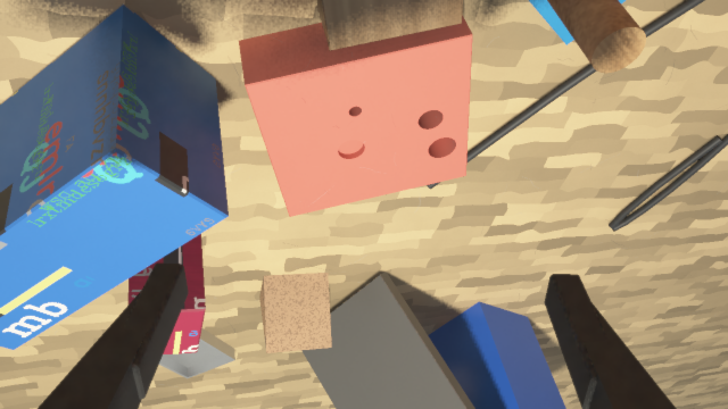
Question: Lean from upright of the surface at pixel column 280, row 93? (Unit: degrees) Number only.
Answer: 90

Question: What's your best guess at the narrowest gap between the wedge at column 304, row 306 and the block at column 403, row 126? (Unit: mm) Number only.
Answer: 98

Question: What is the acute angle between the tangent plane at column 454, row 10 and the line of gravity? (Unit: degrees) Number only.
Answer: 90

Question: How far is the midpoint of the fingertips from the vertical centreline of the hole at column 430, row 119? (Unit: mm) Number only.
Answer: 75

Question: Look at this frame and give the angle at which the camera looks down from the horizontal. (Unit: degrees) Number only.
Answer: 37

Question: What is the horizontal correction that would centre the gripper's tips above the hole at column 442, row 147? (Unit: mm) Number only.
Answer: 95

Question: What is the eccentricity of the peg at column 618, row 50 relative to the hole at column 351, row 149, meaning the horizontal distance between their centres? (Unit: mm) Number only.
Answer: 114

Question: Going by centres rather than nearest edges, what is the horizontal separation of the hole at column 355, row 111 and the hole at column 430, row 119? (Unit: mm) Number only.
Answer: 37

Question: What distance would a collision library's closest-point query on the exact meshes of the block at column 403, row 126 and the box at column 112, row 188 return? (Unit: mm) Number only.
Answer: 15

